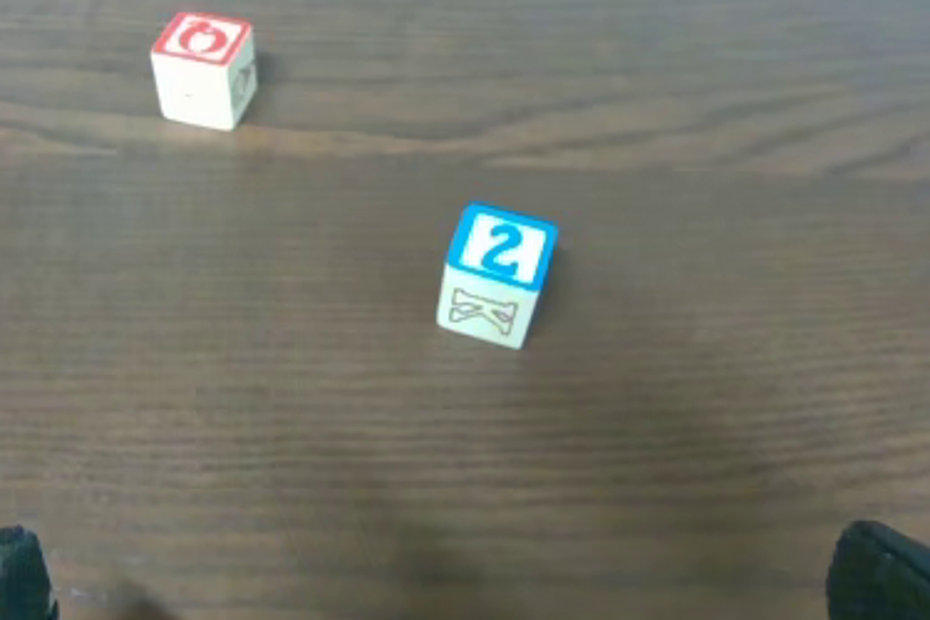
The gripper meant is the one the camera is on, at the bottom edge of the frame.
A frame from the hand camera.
[request] How far to the left or right of where the gripper is pointing is the cube at (502,246) (centimeters)?
[reply] Looks like 2 cm right.
[request] How far ahead of the fingertips, in the direction they point, is the cube at (502,246) (centimeters)?
[reply] 16 cm.
